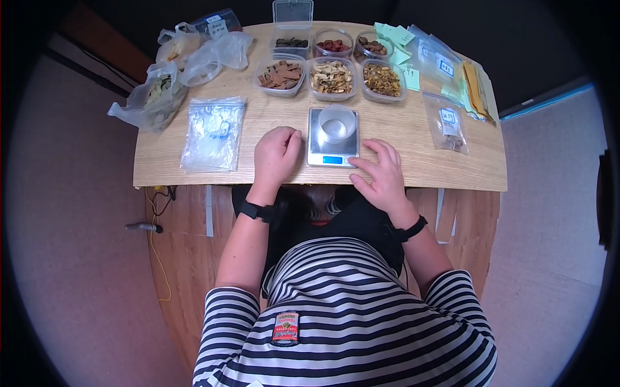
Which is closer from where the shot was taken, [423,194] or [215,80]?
[215,80]

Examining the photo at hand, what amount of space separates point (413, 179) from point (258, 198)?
0.34 meters

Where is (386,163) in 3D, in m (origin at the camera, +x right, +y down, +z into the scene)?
(0.146, -0.068, 0.356)

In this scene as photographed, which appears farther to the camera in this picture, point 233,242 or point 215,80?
point 215,80

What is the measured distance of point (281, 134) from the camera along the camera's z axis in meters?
0.35

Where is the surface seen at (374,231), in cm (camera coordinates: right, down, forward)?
(19.1, 9.7, 56.5)

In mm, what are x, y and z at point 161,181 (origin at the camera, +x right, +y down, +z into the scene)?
(-406, -49, 428)

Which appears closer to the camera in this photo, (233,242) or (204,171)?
(233,242)

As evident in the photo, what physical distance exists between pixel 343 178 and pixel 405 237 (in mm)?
188

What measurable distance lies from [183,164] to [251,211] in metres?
0.24

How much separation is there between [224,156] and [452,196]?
135.1 centimetres

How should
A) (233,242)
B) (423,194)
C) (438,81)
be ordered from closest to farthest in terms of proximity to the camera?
(233,242)
(438,81)
(423,194)

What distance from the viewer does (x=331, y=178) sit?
0.42 metres

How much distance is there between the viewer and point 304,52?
0.40m

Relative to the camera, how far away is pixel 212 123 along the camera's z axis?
0.41 m

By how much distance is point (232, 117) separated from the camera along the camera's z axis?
40.4cm

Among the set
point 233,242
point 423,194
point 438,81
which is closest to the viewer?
point 233,242

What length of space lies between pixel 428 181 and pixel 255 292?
1.515 feet

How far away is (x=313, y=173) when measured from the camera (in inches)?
16.49

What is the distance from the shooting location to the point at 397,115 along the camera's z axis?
1.360ft

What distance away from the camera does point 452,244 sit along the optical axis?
112.6 centimetres

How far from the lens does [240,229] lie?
0.36 meters

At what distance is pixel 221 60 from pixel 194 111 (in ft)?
0.49
